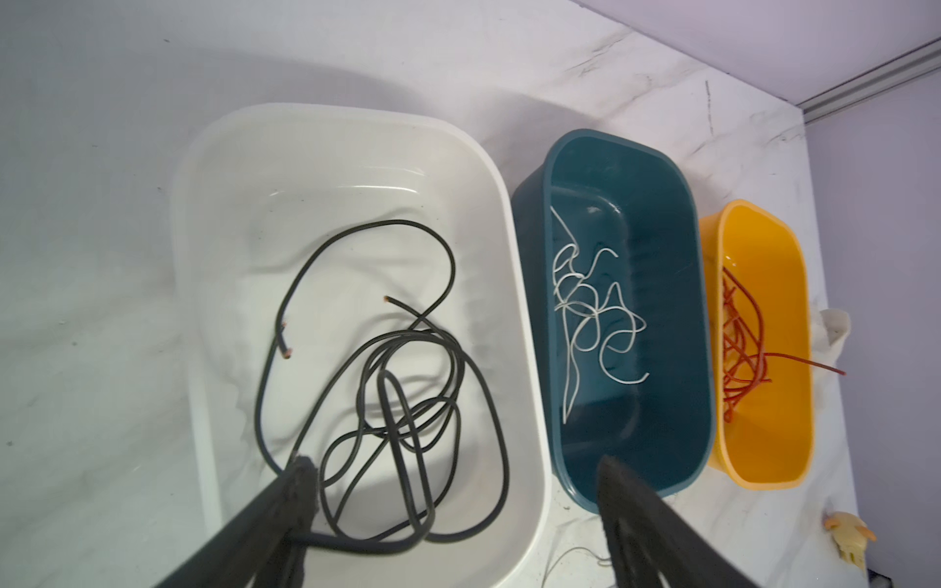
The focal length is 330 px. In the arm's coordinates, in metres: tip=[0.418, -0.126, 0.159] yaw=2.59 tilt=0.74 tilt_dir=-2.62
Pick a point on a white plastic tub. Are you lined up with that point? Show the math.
White plastic tub: at (336, 114)
Going straight down, the gripper lands at: (374, 407)
Gap right in the picture ~ -0.037 m
Gap up in the picture ~ 0.142 m
Picture right, in the arm's axes = (cos(yaw), sin(yaw)) = (cos(2.59), sin(2.59)) = (-0.852, 0.524)
Picture up, in the arm's axes = (-sin(yaw), cos(yaw)) = (-0.524, -0.852)
Move = gap right * picture right + gap up * picture up = -0.037 * (-0.852, 0.524) + 0.142 * (-0.524, -0.852) = (-0.043, -0.140) m
Goal = tip + move = (0.418, -0.126) + (-0.043, -0.140) = (0.375, -0.266) m
Distance to move = sqrt((-0.043)**2 + (-0.140)**2) = 0.146 m
Lined up (within 0.02 m)? 0.146 >= 0.02, so no
